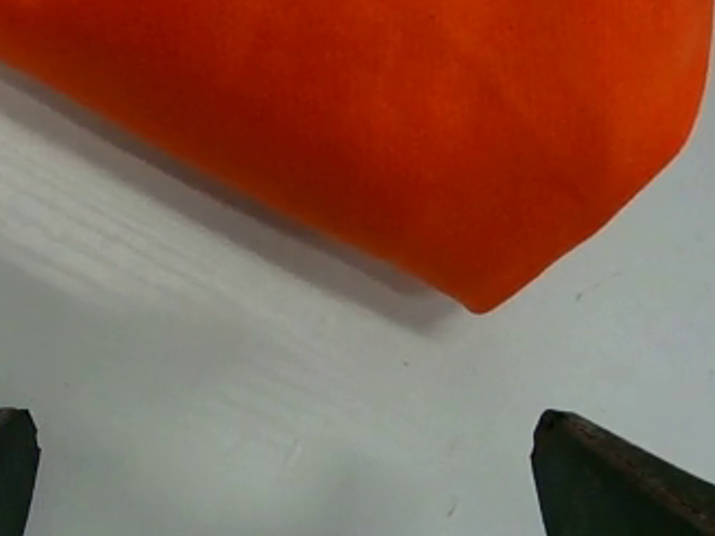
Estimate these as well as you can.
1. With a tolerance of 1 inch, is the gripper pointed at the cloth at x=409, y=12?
no
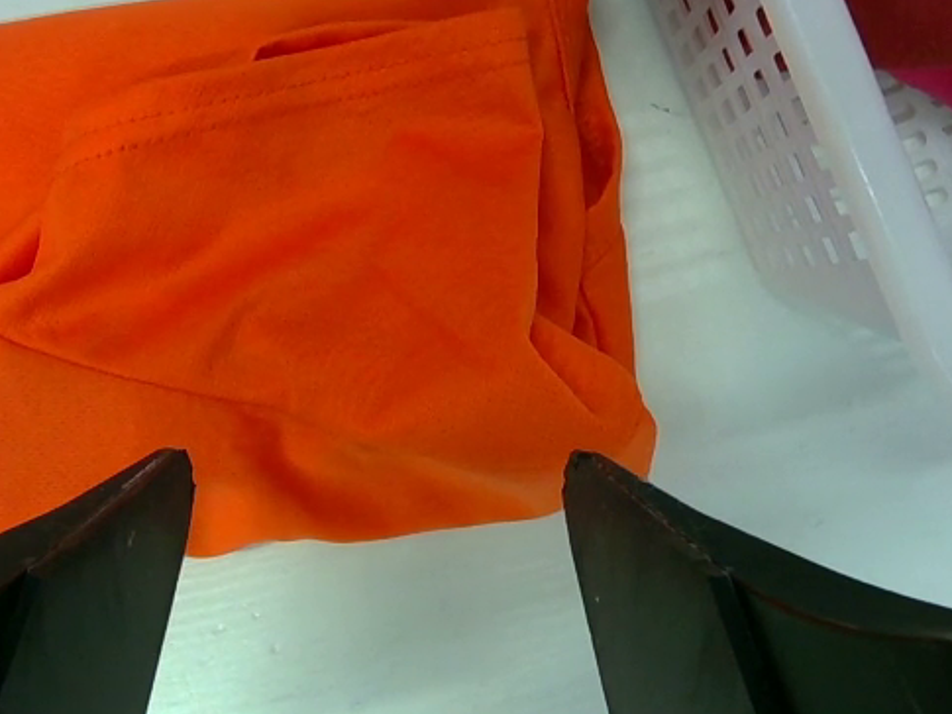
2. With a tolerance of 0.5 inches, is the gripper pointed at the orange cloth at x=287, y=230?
no
